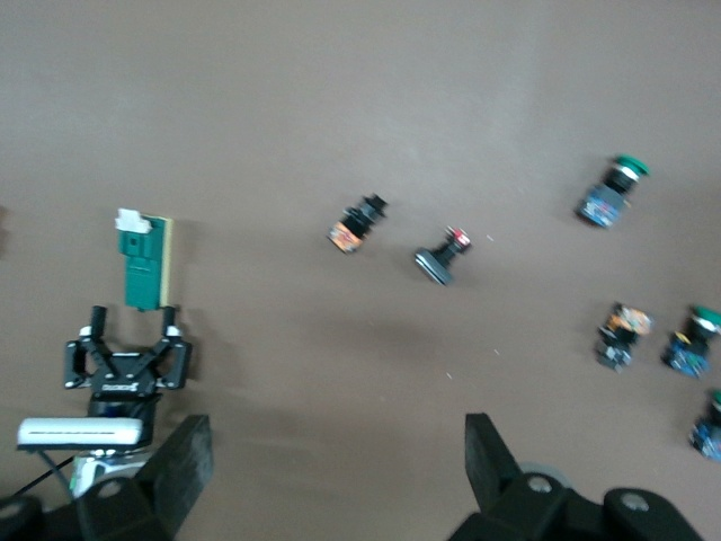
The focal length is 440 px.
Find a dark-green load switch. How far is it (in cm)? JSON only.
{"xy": [143, 239], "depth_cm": 53.3}
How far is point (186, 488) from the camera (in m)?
0.131
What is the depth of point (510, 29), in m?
0.488
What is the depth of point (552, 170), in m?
0.509
